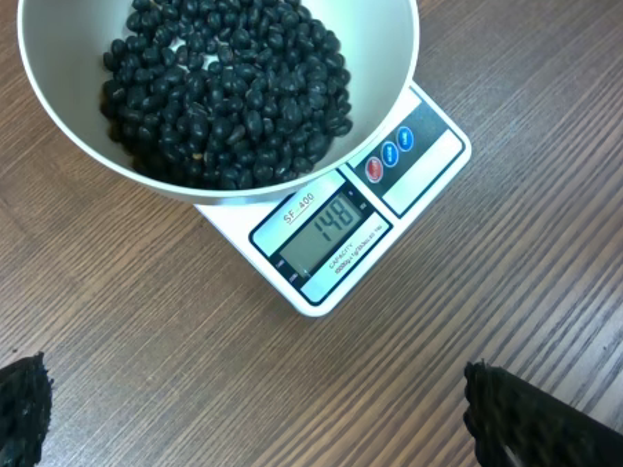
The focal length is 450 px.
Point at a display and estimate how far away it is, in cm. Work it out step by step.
Pixel: (336, 221)
Endpoints: (291, 267), (351, 204)
Apparent span = √((351 − 291)² + (267 − 204)²) = 87 px
Actual span ≈ 5.1 cm
Depth = focal length × actual span / apparent span = 450 × 5.1 / 87 = 26.4 cm
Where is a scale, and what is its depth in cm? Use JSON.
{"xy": [314, 237], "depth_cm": 25.5}
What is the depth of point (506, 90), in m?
0.310
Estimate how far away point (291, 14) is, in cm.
24.6
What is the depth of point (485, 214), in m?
0.288
